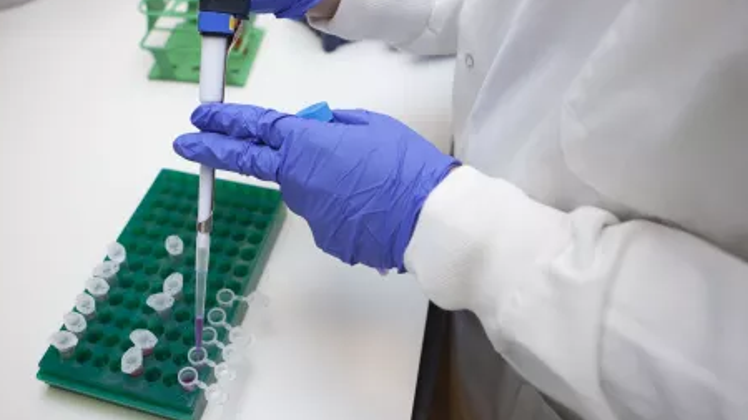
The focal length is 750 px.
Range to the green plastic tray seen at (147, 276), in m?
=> About 0.494m.
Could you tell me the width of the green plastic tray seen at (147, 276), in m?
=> About 0.098m.
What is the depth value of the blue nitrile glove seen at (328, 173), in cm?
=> About 46.1cm.
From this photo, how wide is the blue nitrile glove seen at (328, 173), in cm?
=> About 8.0cm.
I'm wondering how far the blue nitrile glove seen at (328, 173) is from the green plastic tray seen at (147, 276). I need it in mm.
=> About 142mm.
